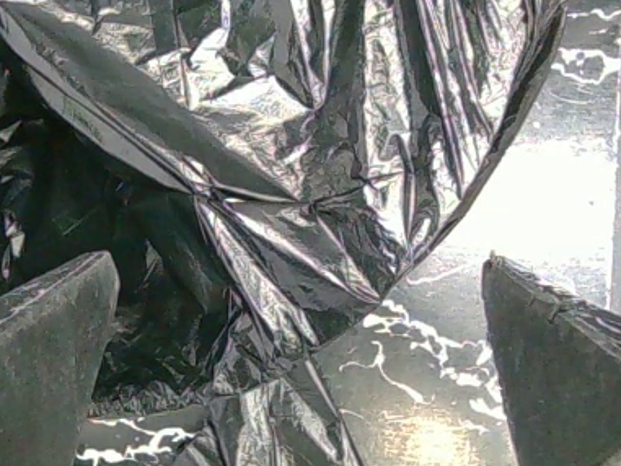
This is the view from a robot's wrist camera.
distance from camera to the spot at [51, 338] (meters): 0.113
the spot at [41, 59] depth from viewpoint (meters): 0.182
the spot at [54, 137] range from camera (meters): 0.231
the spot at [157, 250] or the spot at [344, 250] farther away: spot at [157, 250]
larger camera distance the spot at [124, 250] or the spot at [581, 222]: spot at [581, 222]
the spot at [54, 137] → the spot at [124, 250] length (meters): 0.050
